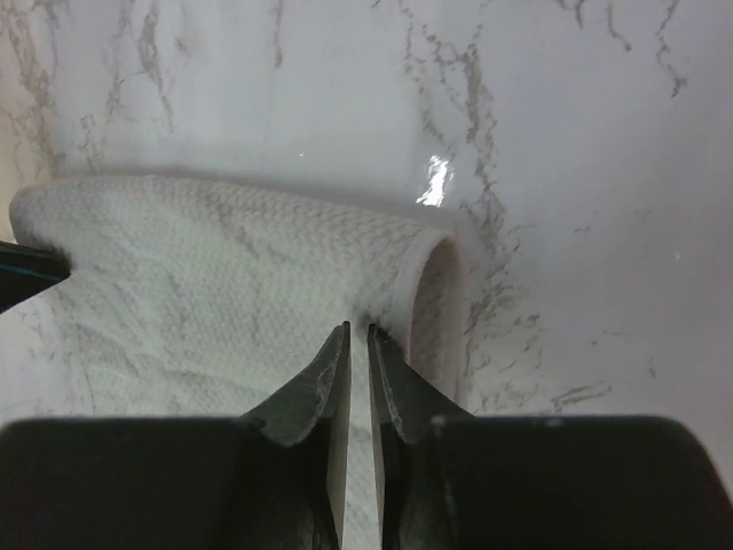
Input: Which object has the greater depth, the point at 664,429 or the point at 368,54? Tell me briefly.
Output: Probably the point at 368,54.
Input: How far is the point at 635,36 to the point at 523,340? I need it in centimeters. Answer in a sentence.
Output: It's about 9.0 cm.
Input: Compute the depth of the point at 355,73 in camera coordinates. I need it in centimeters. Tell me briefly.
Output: 15.2 cm from the camera.
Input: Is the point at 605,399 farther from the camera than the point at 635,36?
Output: yes
